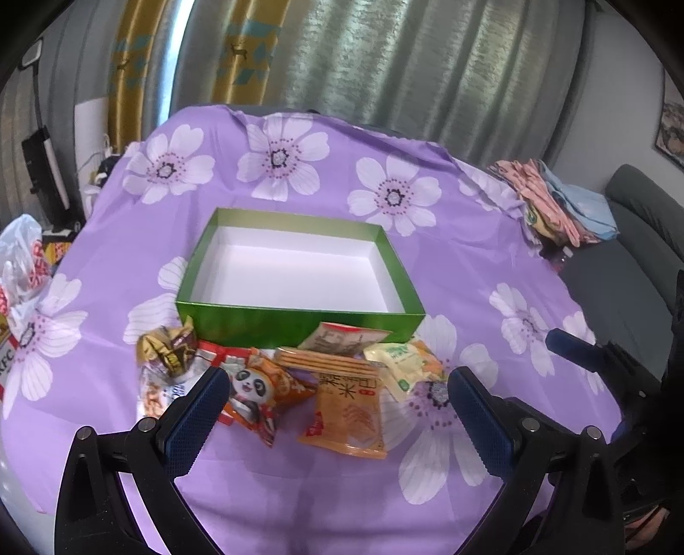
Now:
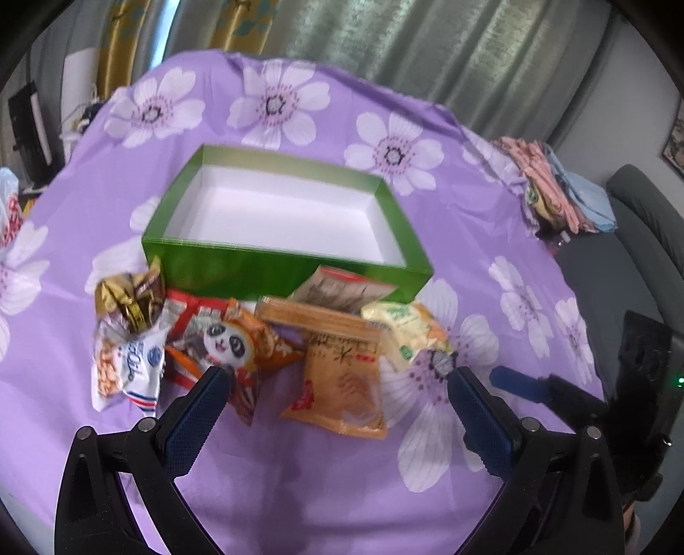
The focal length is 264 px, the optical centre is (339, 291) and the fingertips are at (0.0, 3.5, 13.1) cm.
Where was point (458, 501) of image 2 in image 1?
[456, 512]
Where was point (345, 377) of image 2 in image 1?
[349, 408]
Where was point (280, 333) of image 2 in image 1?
[295, 375]
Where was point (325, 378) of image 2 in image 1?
[332, 410]
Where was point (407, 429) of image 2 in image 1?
[406, 450]
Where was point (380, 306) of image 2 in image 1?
[380, 347]
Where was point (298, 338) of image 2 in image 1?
[310, 378]
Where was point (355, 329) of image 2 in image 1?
[356, 369]
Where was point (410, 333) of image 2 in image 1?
[407, 369]
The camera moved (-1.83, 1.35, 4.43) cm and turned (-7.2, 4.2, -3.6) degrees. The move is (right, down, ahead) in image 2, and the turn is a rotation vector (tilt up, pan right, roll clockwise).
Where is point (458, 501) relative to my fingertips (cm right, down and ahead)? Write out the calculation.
Match in image 1: (456, 512)
Lens distortion: too large to triangulate
Depth: about 16.5 cm
Right of the camera: about 10.9 cm
Down from the camera: about 19.2 cm
From the fingertips = (right, down, depth) - fingertips = (10.9, 19.2, 16.5) - (0.0, 3.5, 13.1) = (10.9, 15.7, 3.4) cm
Would the fingertips close on that exact spot? no
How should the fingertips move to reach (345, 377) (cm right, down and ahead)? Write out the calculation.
Match in image 1: (349, 408)
Lens distortion: small
With the camera's turn undone = (349, 408) rotated by (7.2, -4.2, 3.6) degrees = (324, 370)
Parallax in x = 324 - 345 = -21 px
Pixels from centre = 324 - 339 = -15 px
Depth = (focal length * move right - pixels from centre * move ahead) / parallax = (264 * (-1.83) - (-15) * 4.43) / (-21) = (-483.12 - (-66.45)) / (-21) = -416.67 / (-21) = 19.8 cm
Right of the camera: about 0.5 cm
Down from the camera: about 6.7 cm
From the fingertips = (right, down, depth) - fingertips = (0.5, 6.7, 19.8) - (0.0, 3.5, 13.1) = (0.5, 3.2, 6.7) cm
Would the fingertips close on that exact spot? no
